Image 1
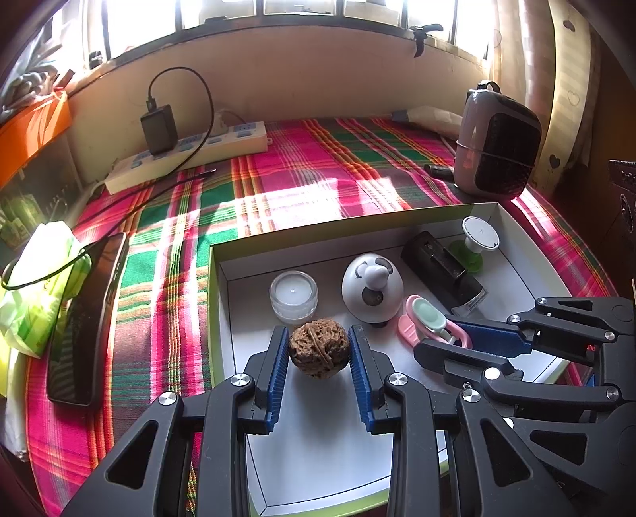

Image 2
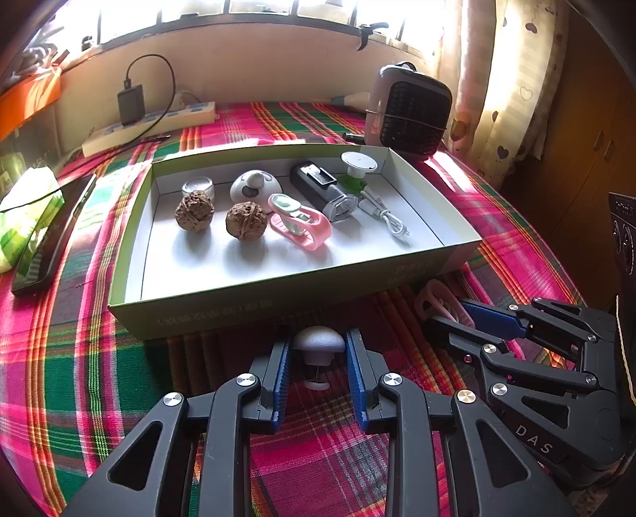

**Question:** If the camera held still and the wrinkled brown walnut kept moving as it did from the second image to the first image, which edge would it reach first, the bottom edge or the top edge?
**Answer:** the bottom edge

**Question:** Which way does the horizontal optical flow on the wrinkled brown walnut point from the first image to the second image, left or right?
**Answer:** left

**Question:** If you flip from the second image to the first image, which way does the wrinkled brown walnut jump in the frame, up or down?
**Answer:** down

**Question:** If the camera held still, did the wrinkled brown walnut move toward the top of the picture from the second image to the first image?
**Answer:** no

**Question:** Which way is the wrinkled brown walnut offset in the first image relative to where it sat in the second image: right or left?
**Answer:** right

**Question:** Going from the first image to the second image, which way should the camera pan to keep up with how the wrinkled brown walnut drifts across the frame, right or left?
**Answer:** left

